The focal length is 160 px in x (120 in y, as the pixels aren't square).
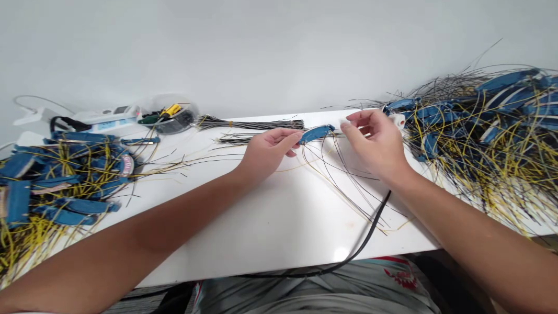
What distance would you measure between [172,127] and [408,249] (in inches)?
20.28

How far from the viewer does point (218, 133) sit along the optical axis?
38.8cm

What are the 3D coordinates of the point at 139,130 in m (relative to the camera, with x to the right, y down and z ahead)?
(-0.309, -0.081, 0.382)

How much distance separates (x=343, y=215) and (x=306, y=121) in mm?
280

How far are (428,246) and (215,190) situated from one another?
1.064 feet

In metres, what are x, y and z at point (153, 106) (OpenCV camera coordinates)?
(-0.319, -0.174, 0.436)

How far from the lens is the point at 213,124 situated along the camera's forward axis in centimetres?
38.5

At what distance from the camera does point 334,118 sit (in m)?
0.40

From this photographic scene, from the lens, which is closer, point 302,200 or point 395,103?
point 302,200

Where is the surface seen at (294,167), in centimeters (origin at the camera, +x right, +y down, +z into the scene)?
(3.1, 2.6, 31.8)

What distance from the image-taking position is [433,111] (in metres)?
0.34

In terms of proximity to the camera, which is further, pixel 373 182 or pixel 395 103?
pixel 395 103

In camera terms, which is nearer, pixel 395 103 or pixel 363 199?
pixel 363 199

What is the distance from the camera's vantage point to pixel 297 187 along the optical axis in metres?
0.29

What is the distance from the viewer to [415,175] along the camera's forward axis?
218 mm

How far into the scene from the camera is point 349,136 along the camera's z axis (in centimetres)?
24.9

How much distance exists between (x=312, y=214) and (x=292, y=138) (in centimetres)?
16.7

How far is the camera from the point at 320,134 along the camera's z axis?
30.2 centimetres

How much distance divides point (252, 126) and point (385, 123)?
273 millimetres

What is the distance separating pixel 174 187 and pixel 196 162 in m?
0.07

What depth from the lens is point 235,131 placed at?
0.39 m
